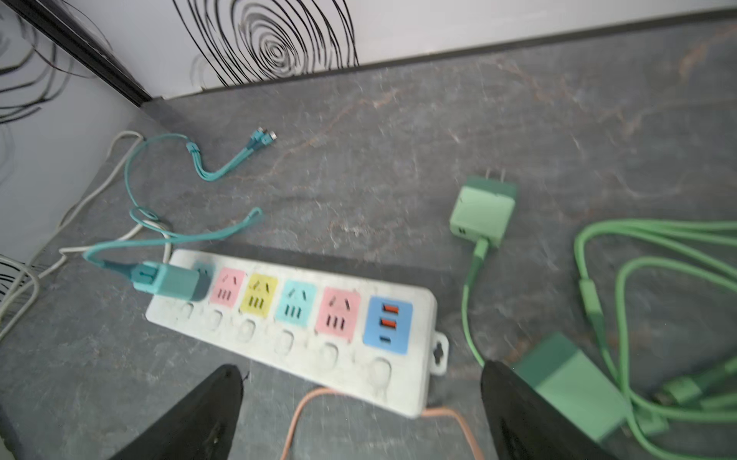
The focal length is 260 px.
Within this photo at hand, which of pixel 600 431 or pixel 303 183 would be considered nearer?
pixel 600 431

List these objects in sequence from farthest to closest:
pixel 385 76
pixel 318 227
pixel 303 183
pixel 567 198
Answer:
pixel 385 76, pixel 303 183, pixel 318 227, pixel 567 198

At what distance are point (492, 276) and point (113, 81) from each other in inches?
32.99

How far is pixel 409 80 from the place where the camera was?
0.33m

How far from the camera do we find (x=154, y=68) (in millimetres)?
559

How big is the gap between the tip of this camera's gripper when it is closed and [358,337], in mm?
104

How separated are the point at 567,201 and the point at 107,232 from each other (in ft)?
2.08

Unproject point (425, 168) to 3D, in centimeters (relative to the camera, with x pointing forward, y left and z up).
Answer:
(26.8, -6.7, 5.8)

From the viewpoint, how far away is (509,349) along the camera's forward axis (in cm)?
18.6

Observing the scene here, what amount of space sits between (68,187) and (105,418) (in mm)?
508

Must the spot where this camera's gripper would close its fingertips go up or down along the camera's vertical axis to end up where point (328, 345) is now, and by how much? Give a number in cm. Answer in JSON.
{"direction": "down", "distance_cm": 3.4}

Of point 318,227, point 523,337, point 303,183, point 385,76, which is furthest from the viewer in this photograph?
point 385,76

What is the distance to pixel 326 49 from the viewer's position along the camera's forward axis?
0.41 metres

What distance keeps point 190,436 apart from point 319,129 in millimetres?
331

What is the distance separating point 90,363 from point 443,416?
42.6 centimetres

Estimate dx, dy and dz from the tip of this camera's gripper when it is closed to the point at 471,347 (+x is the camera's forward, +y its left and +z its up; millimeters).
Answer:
(97, -82, -32)

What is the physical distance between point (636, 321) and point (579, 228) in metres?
0.07

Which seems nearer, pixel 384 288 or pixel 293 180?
pixel 384 288

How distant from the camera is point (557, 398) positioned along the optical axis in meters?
0.15

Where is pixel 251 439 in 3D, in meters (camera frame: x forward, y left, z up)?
(0.223, 0.095, -0.170)

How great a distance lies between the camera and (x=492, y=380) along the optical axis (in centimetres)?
9.1

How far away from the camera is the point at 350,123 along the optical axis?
1.090 ft

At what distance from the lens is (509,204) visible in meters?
0.20

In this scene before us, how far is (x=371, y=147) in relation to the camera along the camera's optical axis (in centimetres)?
30.5

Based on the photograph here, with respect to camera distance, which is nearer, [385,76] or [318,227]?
[318,227]

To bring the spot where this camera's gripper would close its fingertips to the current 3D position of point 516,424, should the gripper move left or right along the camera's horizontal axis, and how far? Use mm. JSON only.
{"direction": "right", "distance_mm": 47}

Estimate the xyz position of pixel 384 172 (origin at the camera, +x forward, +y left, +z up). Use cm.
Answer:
(28.5, -2.5, 5.8)
